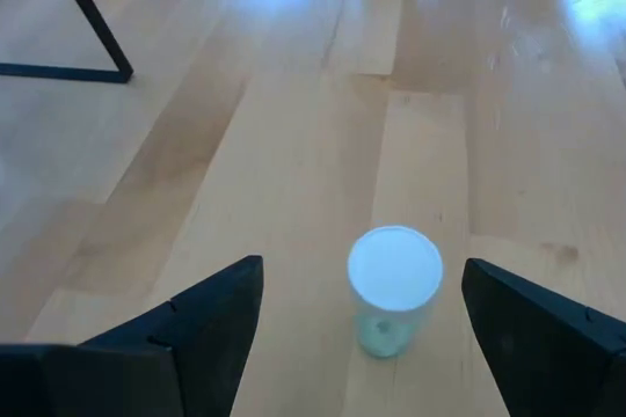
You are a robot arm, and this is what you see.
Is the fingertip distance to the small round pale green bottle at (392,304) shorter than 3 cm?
Yes

